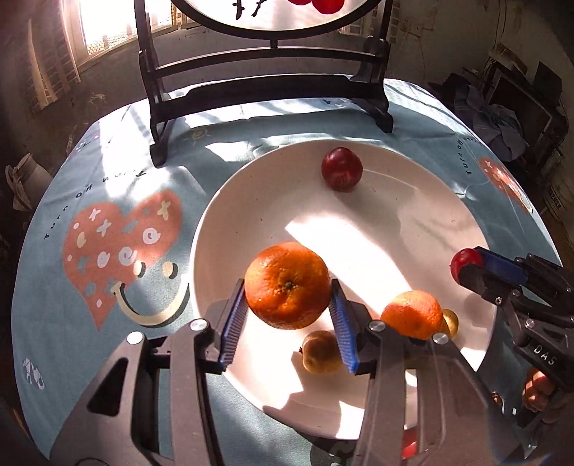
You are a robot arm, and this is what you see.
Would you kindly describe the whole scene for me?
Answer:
A gripper with blue pads is holding an orange fruit above a white plate with more fruit on it. The plate sits on a table with a blue cloth, and a black stand is behind it. Another black gripper at the right holds a small red fruit, and sunlight falls across the table.
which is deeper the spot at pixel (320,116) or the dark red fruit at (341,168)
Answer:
the spot at pixel (320,116)
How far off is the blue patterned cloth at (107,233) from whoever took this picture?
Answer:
approx. 6.6 inches
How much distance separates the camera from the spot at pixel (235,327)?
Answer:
approx. 3.4 inches
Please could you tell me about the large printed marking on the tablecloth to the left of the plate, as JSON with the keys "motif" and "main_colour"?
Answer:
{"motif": "heart", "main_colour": "red"}
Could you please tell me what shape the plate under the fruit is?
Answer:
Round, with a smooth rim
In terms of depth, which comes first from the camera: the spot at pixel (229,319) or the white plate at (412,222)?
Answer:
the spot at pixel (229,319)
